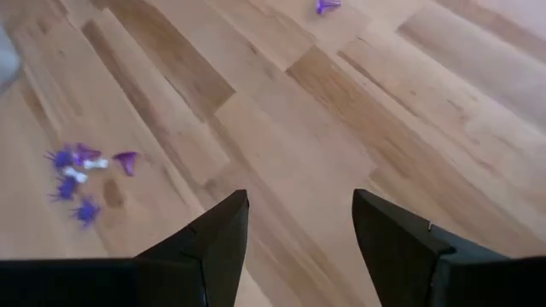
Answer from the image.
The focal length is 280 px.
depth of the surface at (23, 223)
It's 10.8 in away.
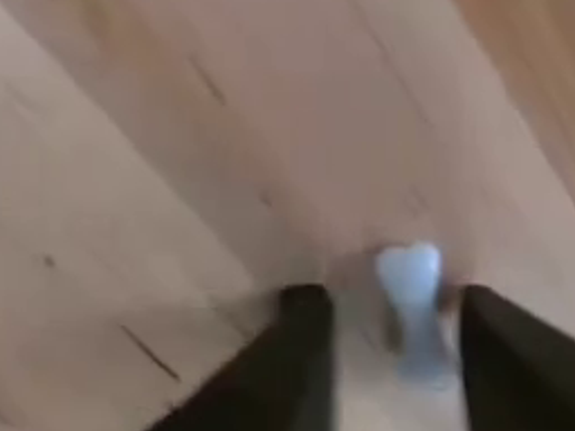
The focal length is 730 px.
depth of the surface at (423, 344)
It's 4.4 in away.
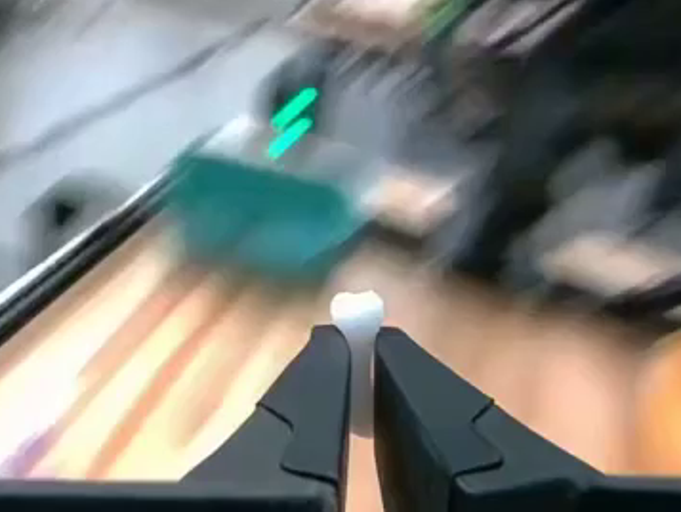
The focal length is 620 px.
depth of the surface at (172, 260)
It's 24.5 in away.
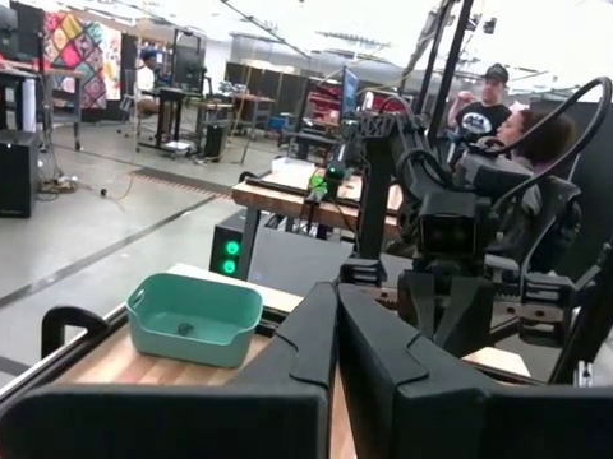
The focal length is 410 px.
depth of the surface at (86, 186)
It's 161.8 in away.
